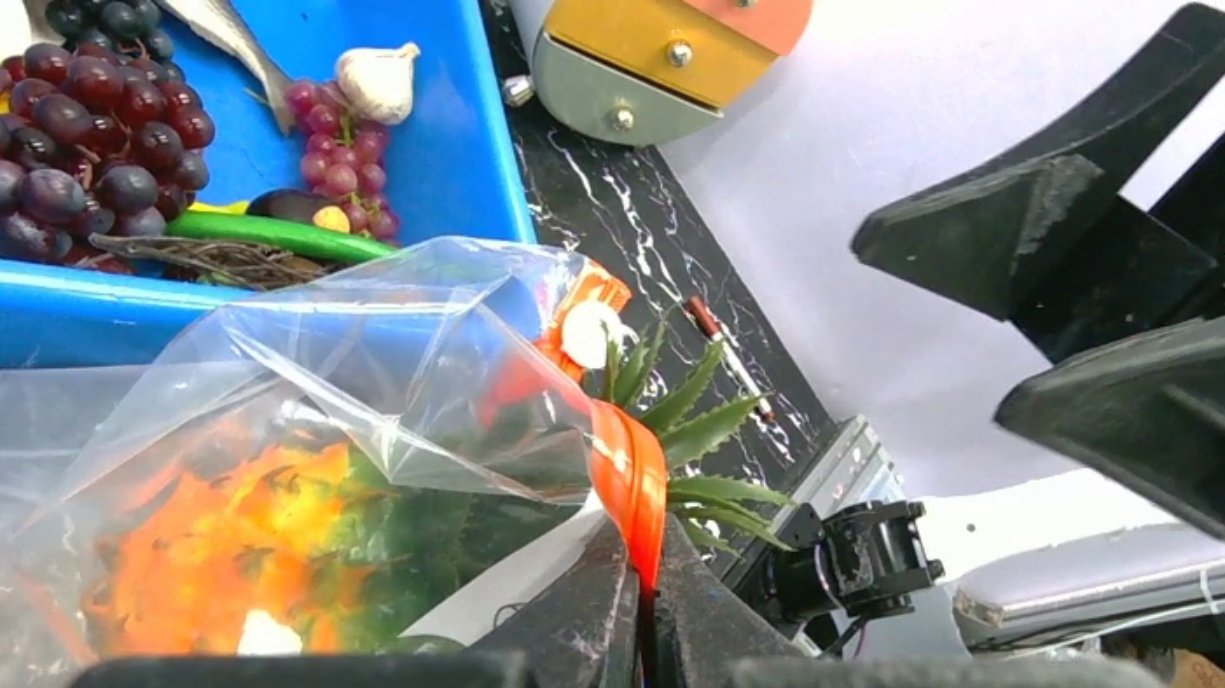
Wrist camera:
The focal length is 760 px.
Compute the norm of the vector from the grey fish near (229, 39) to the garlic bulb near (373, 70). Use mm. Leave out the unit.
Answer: 95
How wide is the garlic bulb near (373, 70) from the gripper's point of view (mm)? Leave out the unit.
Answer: 46
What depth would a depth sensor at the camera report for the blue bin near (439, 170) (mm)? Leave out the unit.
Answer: 479
